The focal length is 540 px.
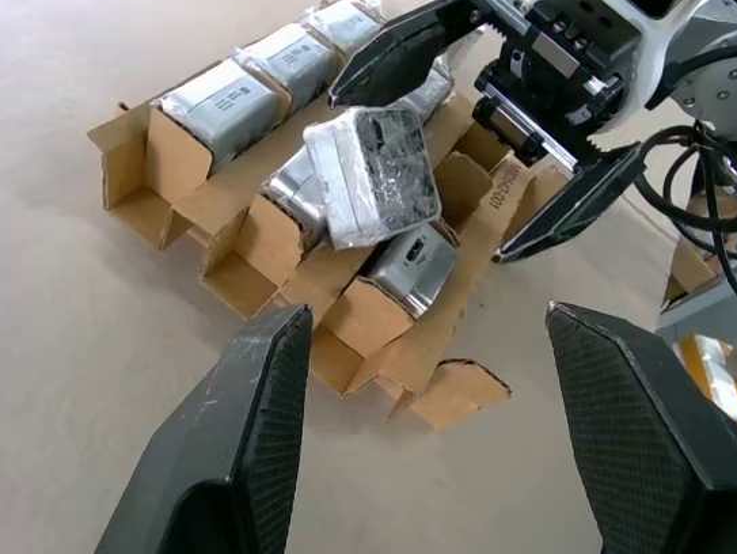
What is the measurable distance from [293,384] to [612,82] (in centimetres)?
16.7

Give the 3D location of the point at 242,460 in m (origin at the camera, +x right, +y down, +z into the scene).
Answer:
(-0.015, 0.022, 0.062)

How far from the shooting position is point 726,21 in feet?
0.73

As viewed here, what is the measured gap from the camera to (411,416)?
210 millimetres

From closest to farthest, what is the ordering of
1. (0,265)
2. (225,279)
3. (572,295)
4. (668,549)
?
1. (668,549)
2. (0,265)
3. (225,279)
4. (572,295)

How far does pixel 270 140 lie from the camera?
0.21 meters

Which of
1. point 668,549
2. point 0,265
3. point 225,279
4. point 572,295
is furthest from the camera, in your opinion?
point 572,295

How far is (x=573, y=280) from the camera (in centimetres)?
31.4

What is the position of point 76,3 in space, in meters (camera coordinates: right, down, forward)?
(-0.128, -0.120, 0.237)

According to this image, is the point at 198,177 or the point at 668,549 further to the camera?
the point at 198,177

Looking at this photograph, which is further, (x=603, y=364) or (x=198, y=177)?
(x=198, y=177)

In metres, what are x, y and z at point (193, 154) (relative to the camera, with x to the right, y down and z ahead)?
(-0.058, -0.041, 0.181)

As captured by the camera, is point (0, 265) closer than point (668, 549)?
No

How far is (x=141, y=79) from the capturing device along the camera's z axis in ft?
0.77

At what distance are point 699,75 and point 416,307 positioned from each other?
6.77 inches

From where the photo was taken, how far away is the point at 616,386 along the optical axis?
2.97 inches

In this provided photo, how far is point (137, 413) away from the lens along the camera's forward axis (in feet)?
0.54

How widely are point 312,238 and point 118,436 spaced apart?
8.7cm

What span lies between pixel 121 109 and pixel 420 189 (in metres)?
0.11

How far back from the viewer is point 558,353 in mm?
101

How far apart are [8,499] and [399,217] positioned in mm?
136

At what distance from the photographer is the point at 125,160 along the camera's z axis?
0.611 feet

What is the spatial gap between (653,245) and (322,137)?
1.002 feet
